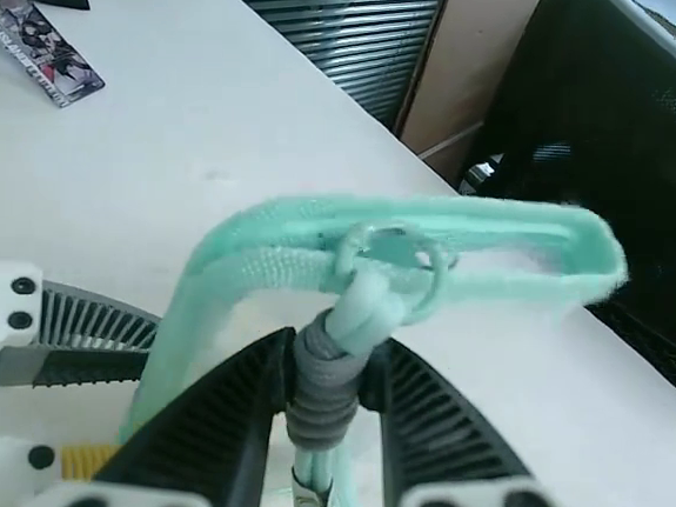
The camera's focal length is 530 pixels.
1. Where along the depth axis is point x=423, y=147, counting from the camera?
55 inches
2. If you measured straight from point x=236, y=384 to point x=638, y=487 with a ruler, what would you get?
15 inches
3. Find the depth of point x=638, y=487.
15 inches
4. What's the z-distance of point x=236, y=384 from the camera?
4 inches
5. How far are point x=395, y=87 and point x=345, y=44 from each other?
11 inches
